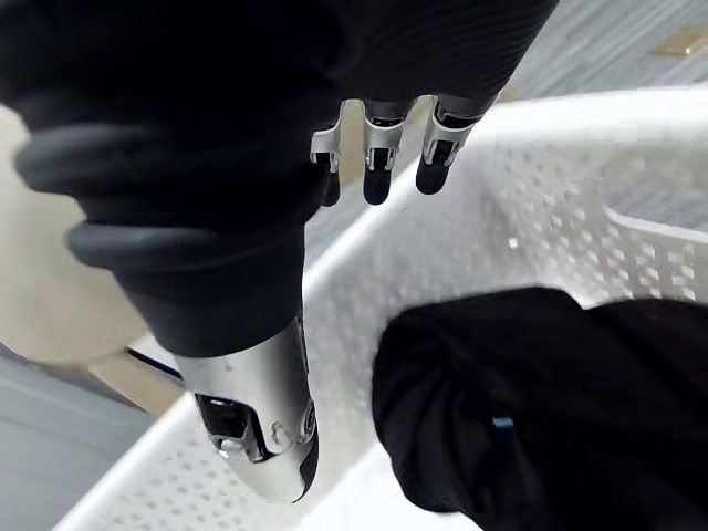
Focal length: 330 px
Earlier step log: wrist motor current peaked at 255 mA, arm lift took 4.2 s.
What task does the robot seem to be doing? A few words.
Handling laundry in a basket
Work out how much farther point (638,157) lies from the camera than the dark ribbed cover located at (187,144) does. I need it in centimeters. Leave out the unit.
11.0
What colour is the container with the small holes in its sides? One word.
White
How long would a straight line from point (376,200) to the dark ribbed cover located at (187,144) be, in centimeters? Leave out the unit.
14.5
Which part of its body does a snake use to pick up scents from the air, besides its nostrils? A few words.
Its forked tongue
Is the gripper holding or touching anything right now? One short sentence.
No, the fingers look empty and don't appear to be touching anything.
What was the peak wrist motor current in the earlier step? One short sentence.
The wrist motor current peaked at 255 mA.
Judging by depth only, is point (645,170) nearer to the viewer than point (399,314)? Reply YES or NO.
YES
